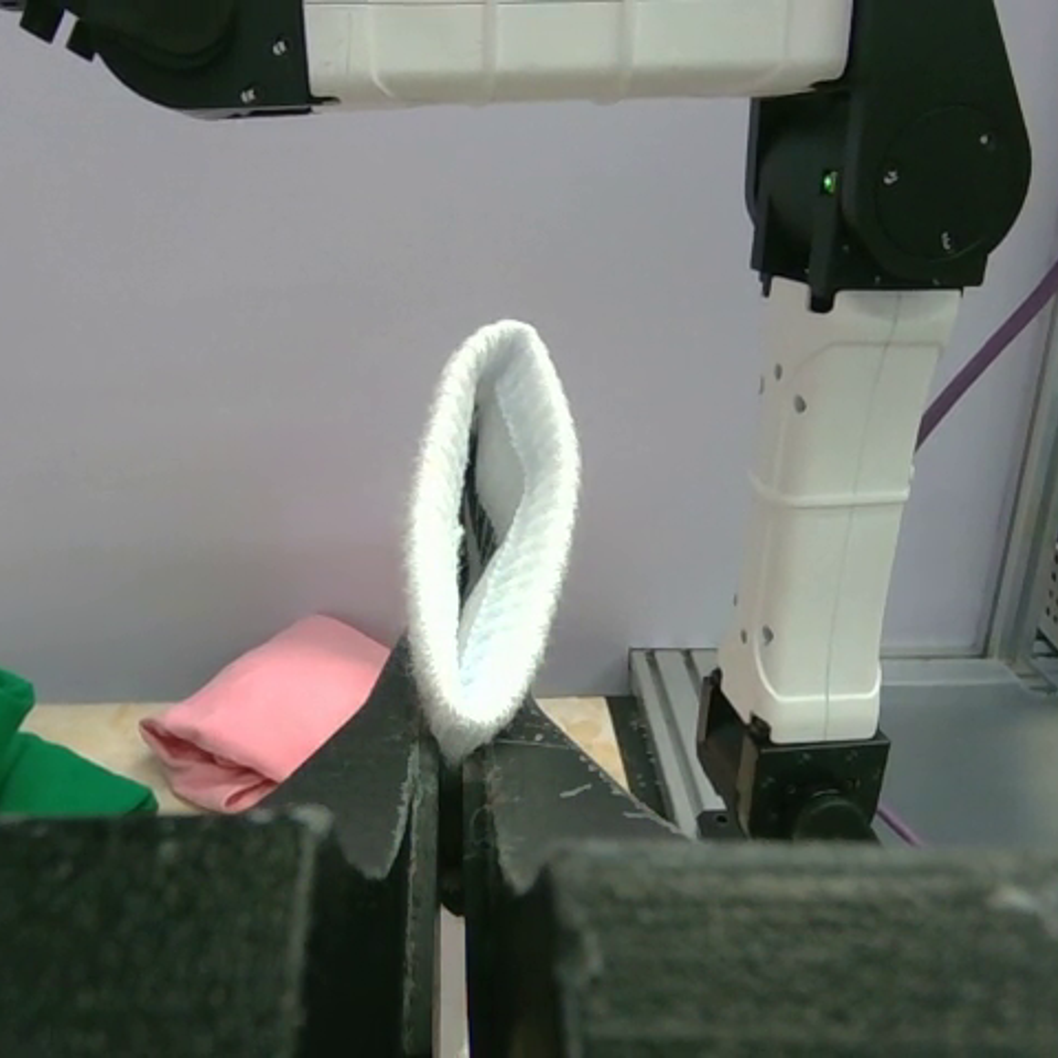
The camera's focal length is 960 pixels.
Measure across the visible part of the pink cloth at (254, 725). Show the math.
Physical span ≈ 18.8 cm
Opposite edges: (170, 781), (378, 644)
Span in the image = √((378 − 170)² + (781 − 644)²) = 249 px
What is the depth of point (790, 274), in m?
0.37
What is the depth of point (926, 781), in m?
0.62
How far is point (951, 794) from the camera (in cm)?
60.9
